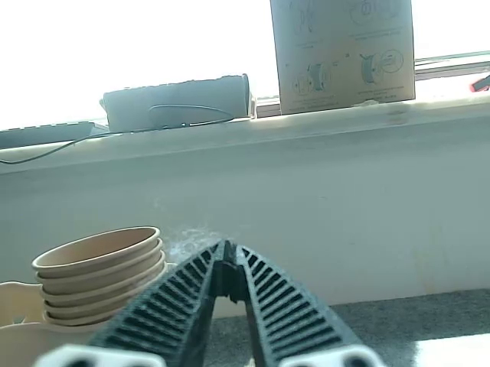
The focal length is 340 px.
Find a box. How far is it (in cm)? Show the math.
Position in the image: (342, 53)
Endpoints: (277, 57), (413, 48)
Size in the image = √((413 - 277)² + (57 - 48)²) = 136 px
Actual size ≈ 18.0 cm
Depth = focal length × actual size / size in the image = 340 × 18.0 / 136 = 45.0 cm
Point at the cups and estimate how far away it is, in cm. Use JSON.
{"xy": [103, 267], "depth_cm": 18.6}
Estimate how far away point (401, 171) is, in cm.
46.6
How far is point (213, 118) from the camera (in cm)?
44.7
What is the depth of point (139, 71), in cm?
82.5
